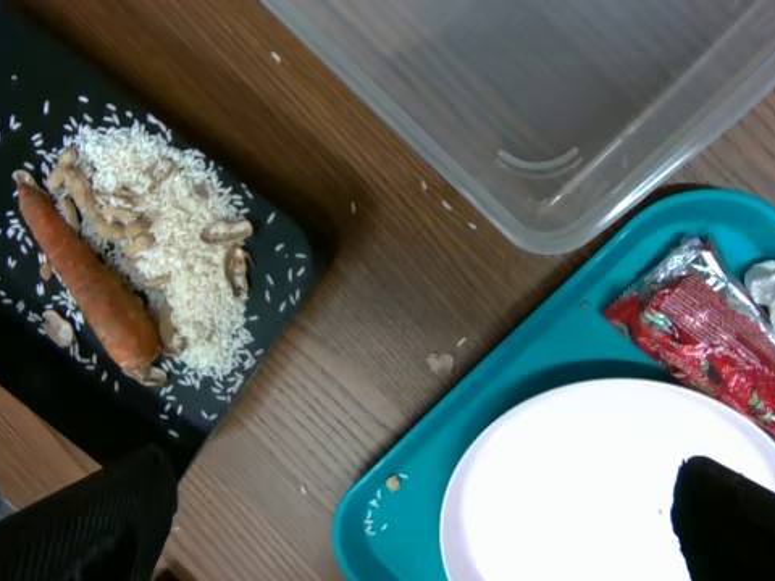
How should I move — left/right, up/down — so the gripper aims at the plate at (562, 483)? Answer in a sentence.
The alignment correction needed for the plate at (562, 483) in the tool frame is 2.9 inches right and 5.8 inches down.
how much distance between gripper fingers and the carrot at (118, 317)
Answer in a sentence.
Distance from the claw tips to the carrot is estimated at 10.1 inches.
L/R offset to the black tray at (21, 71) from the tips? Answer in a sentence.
The TCP must translate sideways to align with the black tray, by 9.2 inches left.
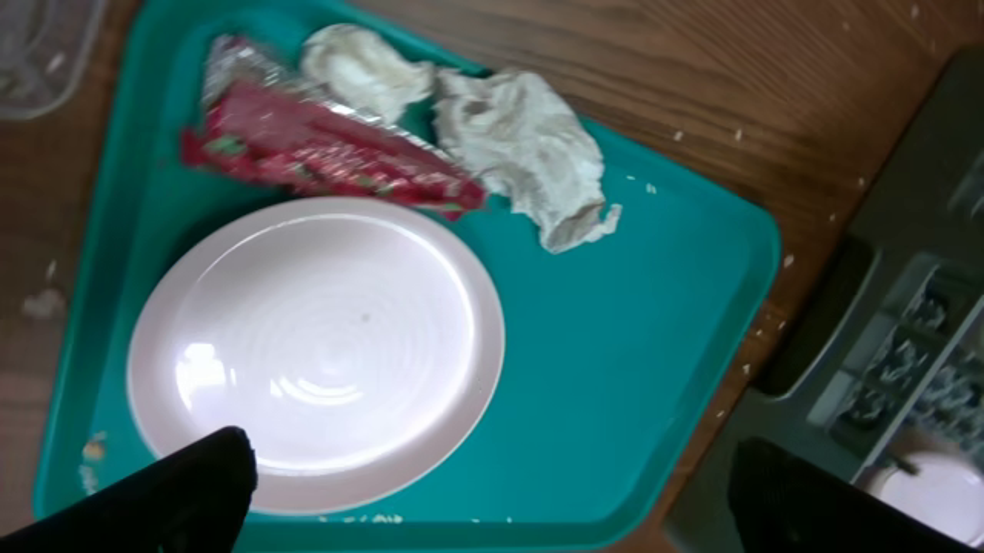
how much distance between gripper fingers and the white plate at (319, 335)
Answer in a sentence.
Distance from the claw tips to the white plate at (319, 335) is estimated at 7.6 inches.
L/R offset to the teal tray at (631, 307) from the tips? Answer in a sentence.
The TCP must translate sideways to align with the teal tray, by 3.8 inches right.
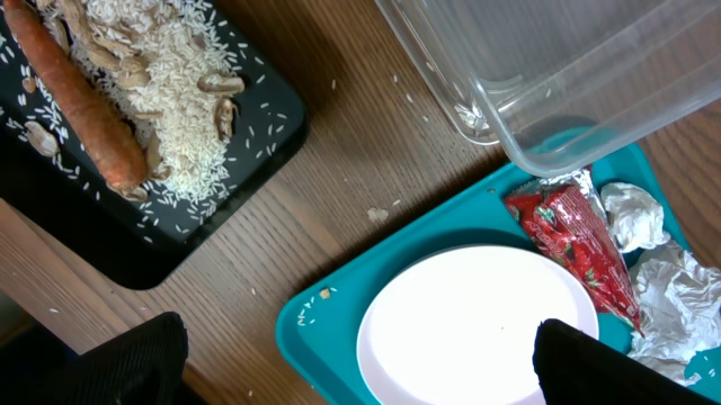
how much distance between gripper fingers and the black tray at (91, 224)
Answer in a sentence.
Distance from the claw tips to the black tray is estimated at 10.3 inches.
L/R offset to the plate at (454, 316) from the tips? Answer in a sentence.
The TCP must translate sideways to align with the plate at (454, 316), by 3.0 inches right.
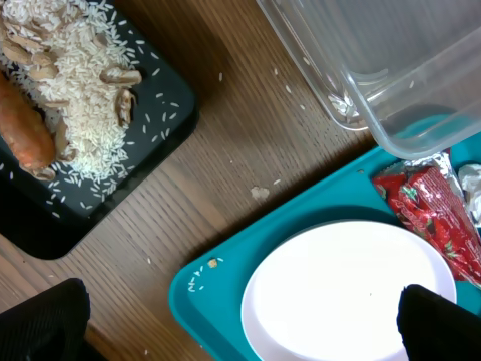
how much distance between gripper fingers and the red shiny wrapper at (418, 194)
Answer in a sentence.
Distance from the claw tips to the red shiny wrapper is estimated at 7.6 inches.
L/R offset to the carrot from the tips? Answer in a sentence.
The TCP must translate sideways to align with the carrot, by 6.2 inches left.
